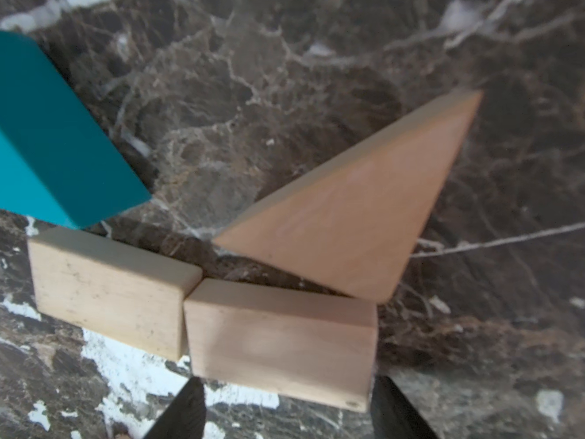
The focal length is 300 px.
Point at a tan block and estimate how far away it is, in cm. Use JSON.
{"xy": [111, 287], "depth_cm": 10.0}
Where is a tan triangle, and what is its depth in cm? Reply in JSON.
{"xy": [335, 229], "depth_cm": 6.0}
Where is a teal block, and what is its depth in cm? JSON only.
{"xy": [34, 160], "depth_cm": 7.4}
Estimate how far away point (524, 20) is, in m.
0.066
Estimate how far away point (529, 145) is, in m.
0.072
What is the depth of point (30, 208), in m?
0.077
